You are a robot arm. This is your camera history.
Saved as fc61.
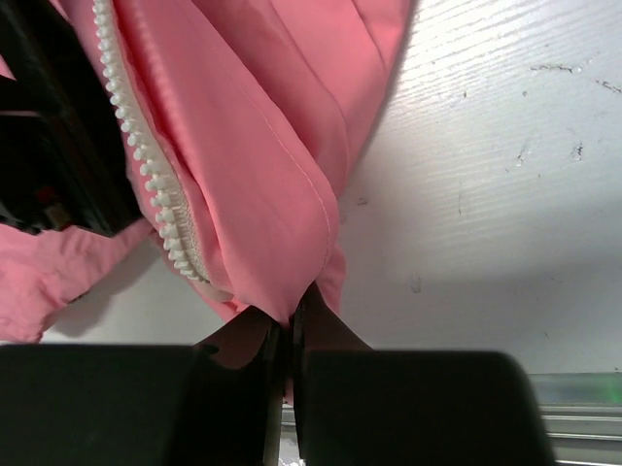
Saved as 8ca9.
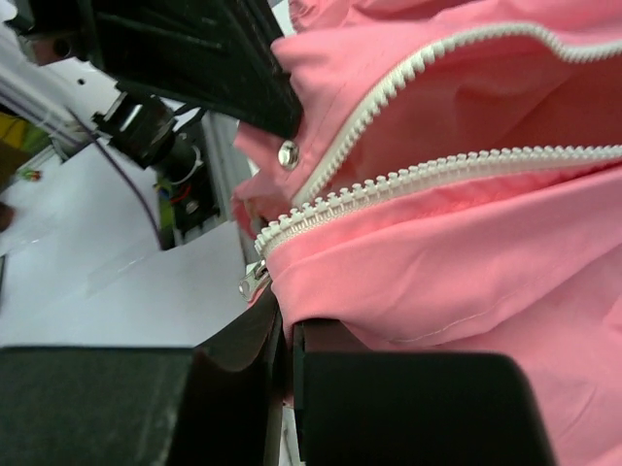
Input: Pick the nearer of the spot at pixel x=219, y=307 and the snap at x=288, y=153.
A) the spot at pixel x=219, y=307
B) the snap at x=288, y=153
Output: B
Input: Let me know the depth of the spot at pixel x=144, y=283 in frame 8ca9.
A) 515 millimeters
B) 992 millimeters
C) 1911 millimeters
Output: A
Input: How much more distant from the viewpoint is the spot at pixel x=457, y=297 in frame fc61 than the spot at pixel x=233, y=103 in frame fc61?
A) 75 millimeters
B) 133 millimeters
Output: A
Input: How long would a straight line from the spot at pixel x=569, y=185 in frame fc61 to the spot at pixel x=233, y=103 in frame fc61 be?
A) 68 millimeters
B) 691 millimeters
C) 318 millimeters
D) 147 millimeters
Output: D
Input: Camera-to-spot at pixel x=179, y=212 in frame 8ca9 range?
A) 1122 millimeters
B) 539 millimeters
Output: B
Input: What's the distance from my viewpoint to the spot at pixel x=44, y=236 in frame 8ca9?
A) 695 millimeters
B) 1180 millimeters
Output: A
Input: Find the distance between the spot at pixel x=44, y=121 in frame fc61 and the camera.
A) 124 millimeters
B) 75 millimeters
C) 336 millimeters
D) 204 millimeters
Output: A
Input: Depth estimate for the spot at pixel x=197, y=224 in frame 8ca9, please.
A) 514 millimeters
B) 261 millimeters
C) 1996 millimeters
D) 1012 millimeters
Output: A
